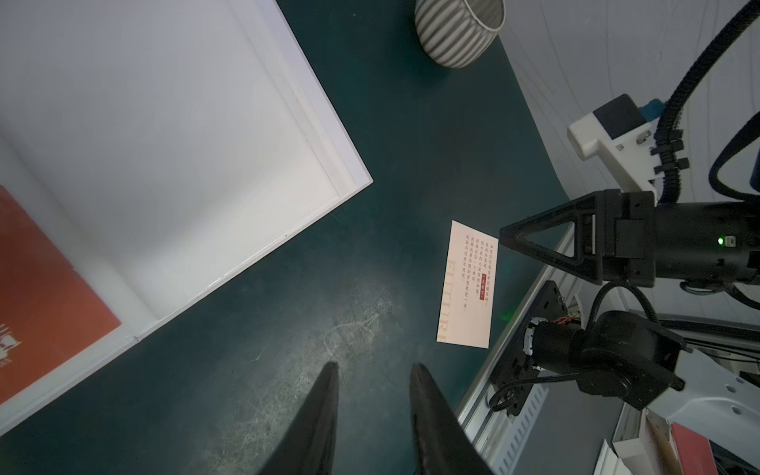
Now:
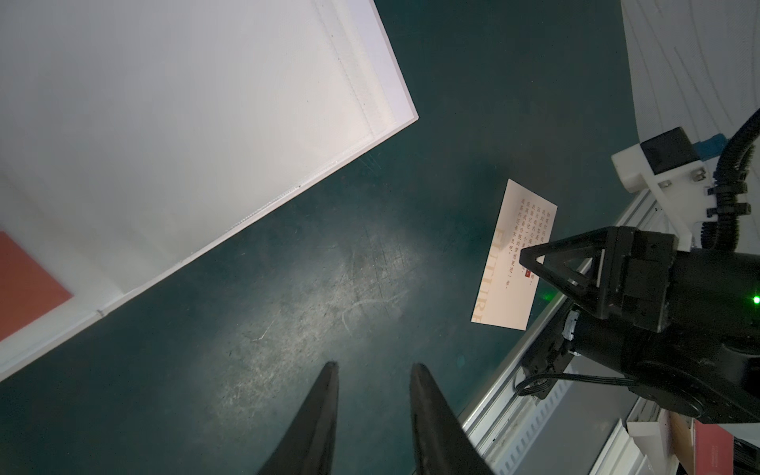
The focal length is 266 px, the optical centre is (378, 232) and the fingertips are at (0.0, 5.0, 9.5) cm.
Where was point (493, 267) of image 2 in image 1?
[450, 292]
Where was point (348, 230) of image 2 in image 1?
[324, 267]
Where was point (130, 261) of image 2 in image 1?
[160, 292]
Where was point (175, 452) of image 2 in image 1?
[184, 464]
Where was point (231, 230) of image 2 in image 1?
[235, 270]
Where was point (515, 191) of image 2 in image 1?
[459, 229]
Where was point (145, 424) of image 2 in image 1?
[162, 436]
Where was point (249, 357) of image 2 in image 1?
[247, 376]
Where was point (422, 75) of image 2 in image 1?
[372, 151]
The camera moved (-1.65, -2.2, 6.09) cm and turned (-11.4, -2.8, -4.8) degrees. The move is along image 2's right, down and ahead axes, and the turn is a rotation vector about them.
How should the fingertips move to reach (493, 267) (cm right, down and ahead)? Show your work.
In image 1: (450, 292)
Lens distortion: small
Corrected for the turn = (450, 292) rotated by (11.4, 2.8, 4.8) degrees = (459, 245)
Parallax in x = 459 - 493 = -34 px
Pixels from centre = 459 - 378 = 81 px
Depth = (focal length · move right - pixels from centre · move ahead) / parallax = (266 · (-1.65) - 81 · 6.09) / (-34) = (-438.9 - 493.29) / (-34) = -932.19 / (-34) = 27.4 cm
Right of the camera ≈ 11.9 cm
Down from the camera ≈ 3.4 cm
From the fingertips = (right, down, depth) - fingertips = (11.9, 3.4, 27.4) - (0.0, 5.0, 9.5) = (11.9, -1.6, 17.9) cm
Between the fingers? no
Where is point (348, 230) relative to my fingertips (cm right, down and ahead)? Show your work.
In image 1: (324, 267)
Lens distortion: small, but non-square pixels can throw off triangulation
Depth by eye ≈ 19.5 cm
Right of the camera = (x - centre x) · depth / focal length = (348 - 378) · 19.5 / 266 = -2.2 cm
Down from the camera = (y - centre y) · depth / focal length = (230 - 232) · 19.5 / 266 = -0.1 cm
From the fingertips = (right, down, depth) - fingertips = (-2.2, -0.1, 19.5) - (0.0, 5.0, 9.5) = (-2.2, -5.1, 10.0) cm
Between the fingers? no
